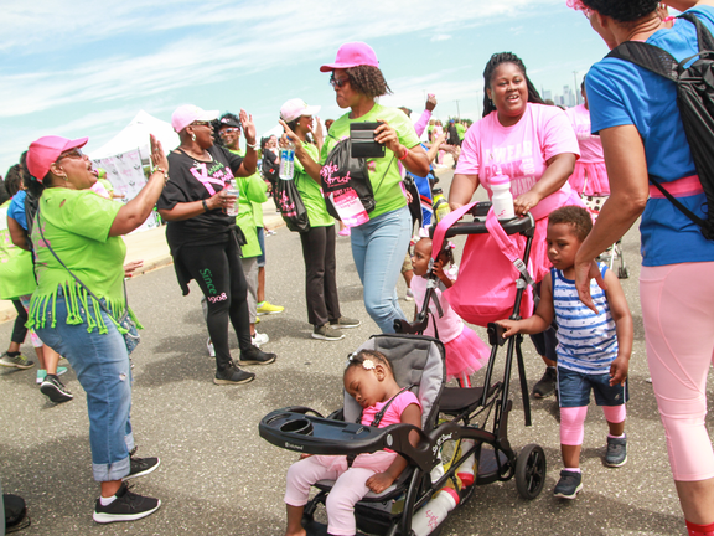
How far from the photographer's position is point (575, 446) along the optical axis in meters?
2.77

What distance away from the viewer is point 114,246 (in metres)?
3.32

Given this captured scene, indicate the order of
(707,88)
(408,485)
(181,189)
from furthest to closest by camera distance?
(181,189) → (408,485) → (707,88)

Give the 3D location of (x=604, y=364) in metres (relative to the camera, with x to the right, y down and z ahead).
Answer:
(1.15, 0.45, 2.77)

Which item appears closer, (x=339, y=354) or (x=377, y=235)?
(x=377, y=235)

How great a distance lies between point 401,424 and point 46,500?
7.77 feet

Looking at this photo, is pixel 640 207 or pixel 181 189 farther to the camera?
pixel 181 189

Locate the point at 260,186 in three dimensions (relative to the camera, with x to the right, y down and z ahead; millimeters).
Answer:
(-965, -820, 6272)

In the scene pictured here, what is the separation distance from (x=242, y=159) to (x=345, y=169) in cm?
153

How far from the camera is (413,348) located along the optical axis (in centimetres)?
293

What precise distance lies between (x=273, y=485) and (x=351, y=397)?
80 cm

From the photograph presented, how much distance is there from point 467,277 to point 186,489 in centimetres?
193

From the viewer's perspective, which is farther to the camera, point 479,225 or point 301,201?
point 301,201

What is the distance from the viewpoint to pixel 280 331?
6282 mm

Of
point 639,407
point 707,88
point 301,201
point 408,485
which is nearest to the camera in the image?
point 707,88

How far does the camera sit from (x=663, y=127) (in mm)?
1849

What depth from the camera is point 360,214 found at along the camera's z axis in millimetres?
4103

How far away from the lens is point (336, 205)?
415 cm

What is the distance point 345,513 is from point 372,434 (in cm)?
41

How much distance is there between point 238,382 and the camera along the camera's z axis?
16.2 feet

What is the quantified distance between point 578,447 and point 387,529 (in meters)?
1.01

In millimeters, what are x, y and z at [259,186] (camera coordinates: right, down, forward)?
(-974, -817, 6249)

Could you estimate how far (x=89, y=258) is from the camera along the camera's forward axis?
3.24 meters
